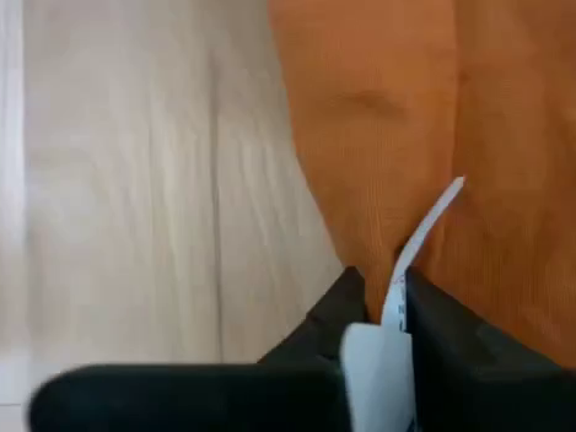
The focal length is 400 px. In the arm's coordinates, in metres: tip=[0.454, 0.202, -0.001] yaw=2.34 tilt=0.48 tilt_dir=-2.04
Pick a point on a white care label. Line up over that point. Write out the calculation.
White care label: pixel (365, 347)
Spot straight below the gripper: (385, 279)
Gap right in the image ≈ -0.001 m
Gap up in the image ≈ -0.010 m
Image right, in the arm's axes = (cos(yaw), sin(yaw)) = (cos(2.34), sin(2.34)) = (-0.696, 0.718)
Image up, in the arm's axes = (-sin(yaw), cos(yaw)) = (-0.718, -0.696)
Move = gap right · image right + gap up · image up = -0.001 · (-0.696, 0.718) + (-0.010) · (-0.718, -0.696) = (0.008, 0.006) m
New position = tip + move = (0.454, 0.202) + (0.008, 0.006) = (0.462, 0.208) m
Length of the move = √(0.008² + 0.006²) = 0.010 m
Lined up to begin with (within 0.02 m)? 0.010 < 0.02, so yes
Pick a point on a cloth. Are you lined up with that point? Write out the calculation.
Cloth: pixel (554, 95)
Spot straight below the gripper: (385, 279)
Gap right in the image ≈ 0.048 m
Gap up in the image ≈ 0.052 m
Image right, in the arm's axes = (cos(yaw), sin(yaw)) = (cos(2.34), sin(2.34)) = (-0.696, 0.718)
Image up, in the arm's axes = (-sin(yaw), cos(yaw)) = (-0.718, -0.696)
Move = gap right · image right + gap up · image up = 0.048 · (-0.696, 0.718) + 0.052 · (-0.718, -0.696) = (-0.071, -0.002) m
New position = tip + move = (0.454, 0.202) + (-0.071, -0.002) = (0.383, 0.200) m
Length of the move = √((-0.071)² + (-0.002)²) = 0.071 m
Lined up (within 0.02 m)? 0.071 ≥ 0.02, so no
